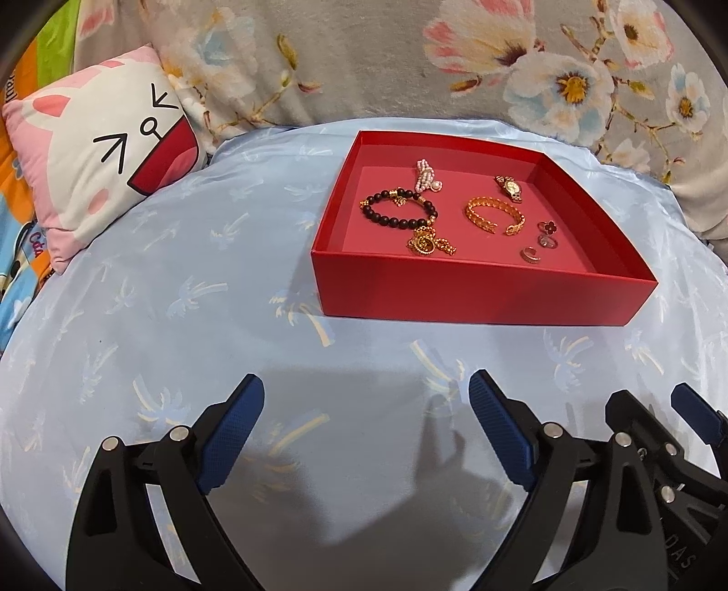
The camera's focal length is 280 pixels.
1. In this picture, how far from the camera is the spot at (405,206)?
25.4cm.
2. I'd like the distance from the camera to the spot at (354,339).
15.7cm.
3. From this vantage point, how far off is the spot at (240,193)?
29.2cm.
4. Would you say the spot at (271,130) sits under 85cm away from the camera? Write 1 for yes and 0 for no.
1
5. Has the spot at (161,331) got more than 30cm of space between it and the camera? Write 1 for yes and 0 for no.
0
